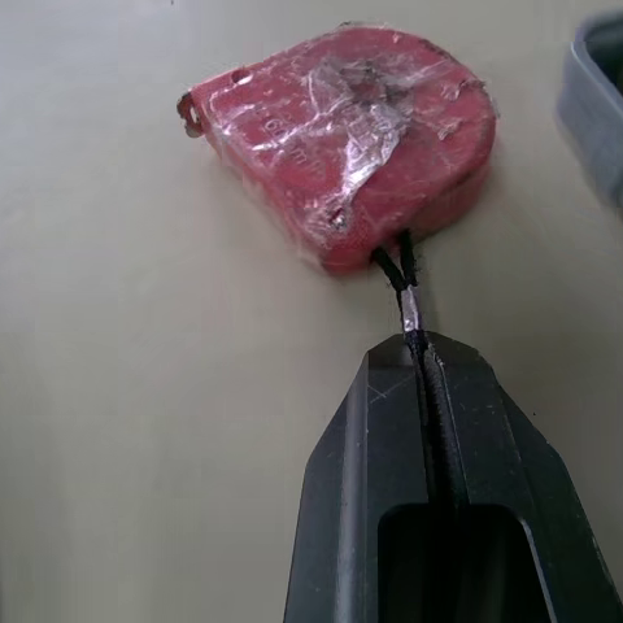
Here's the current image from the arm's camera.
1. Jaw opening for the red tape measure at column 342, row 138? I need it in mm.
57 millimeters
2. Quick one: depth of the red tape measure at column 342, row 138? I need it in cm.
10.7 centimeters
